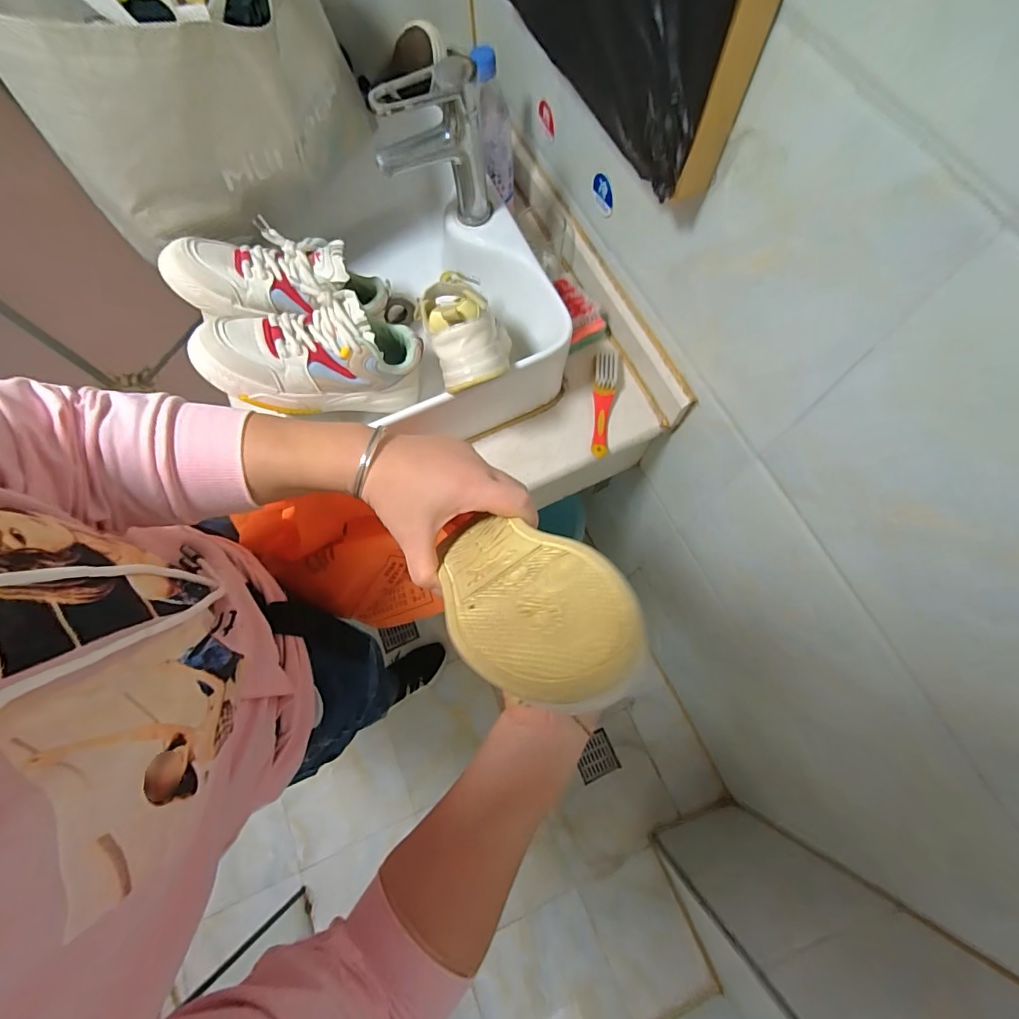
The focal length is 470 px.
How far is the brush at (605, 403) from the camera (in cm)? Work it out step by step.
Opposite edges: (607, 347), (599, 458)
Real span across the line of sight ~ 15.7 cm
Span in the image = sqrt((607 - 599)**2 + (458 - 347)**2) = 111 px
Depth = focal length * real span / span in the image = 470 * 15.7 / 111 = 66.5 cm
